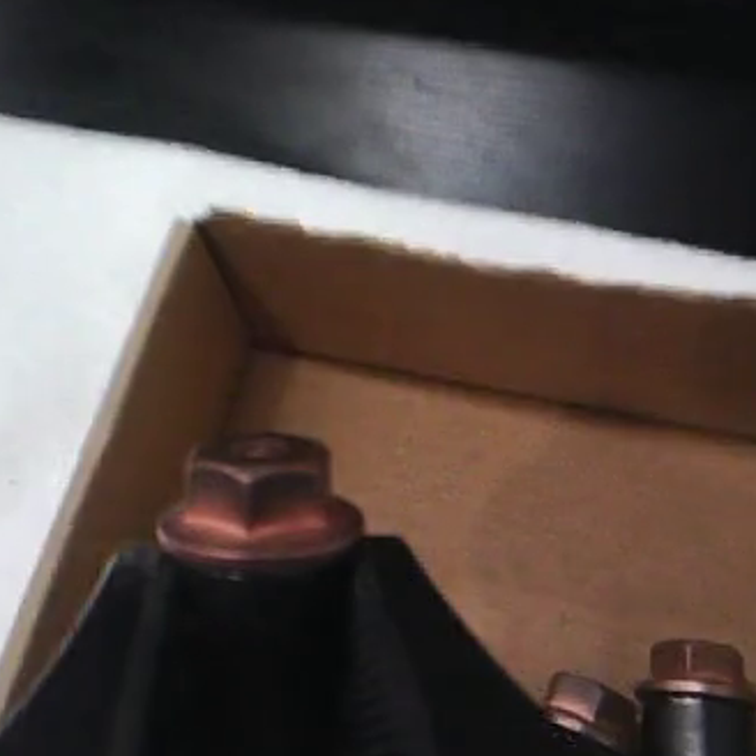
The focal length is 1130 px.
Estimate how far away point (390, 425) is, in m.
0.23
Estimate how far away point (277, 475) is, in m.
0.10
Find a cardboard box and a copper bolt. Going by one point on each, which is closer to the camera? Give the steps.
Cardboard box: pixel (621, 469), depth ≈ 22.4 cm
Copper bolt: pixel (579, 701), depth ≈ 19.3 cm
Compare the depths: 19.3 < 22.4
Closer: copper bolt
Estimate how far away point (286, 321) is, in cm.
23.5
